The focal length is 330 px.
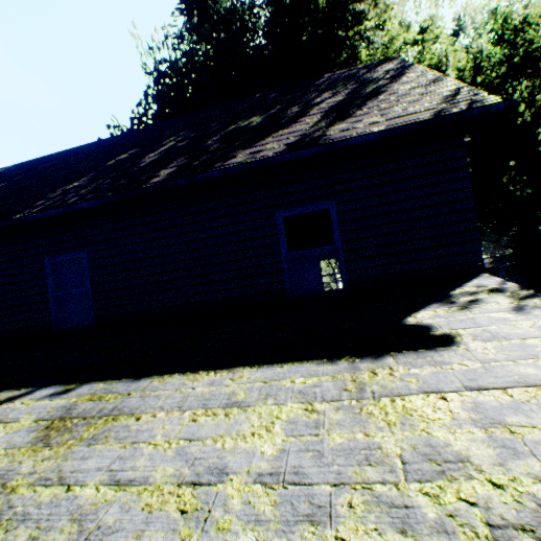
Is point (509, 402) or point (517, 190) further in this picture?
point (517, 190)

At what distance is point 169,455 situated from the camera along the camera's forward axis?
2.00 meters

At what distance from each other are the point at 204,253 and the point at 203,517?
5.06m

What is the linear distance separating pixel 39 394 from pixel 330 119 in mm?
6497

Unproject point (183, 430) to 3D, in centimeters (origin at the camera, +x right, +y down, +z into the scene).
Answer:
(-61, 112, 226)

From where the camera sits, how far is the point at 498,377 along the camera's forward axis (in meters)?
2.24

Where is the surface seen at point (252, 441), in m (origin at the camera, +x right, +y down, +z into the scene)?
(-0.11, 1.06, 2.01)

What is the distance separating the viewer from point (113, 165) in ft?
28.1

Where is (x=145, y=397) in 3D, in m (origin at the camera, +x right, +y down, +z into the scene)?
(-1.12, 1.14, 2.92)

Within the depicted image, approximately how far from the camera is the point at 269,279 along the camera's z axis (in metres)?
5.96

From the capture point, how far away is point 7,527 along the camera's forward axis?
64.3 inches

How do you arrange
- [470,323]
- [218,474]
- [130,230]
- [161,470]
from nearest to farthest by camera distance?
1. [218,474]
2. [161,470]
3. [470,323]
4. [130,230]

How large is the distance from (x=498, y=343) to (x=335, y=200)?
360cm

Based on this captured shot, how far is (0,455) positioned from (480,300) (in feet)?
15.9

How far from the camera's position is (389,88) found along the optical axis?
761cm

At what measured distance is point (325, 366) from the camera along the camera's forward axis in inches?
114

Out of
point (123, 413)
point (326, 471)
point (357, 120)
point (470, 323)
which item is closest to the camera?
point (326, 471)

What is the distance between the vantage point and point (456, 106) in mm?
5436

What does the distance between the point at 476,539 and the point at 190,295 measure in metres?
5.58

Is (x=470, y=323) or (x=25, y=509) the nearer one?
(x=25, y=509)

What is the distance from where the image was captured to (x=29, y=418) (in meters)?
2.91

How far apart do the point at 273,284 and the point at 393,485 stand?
4534mm

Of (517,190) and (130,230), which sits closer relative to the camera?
(130,230)
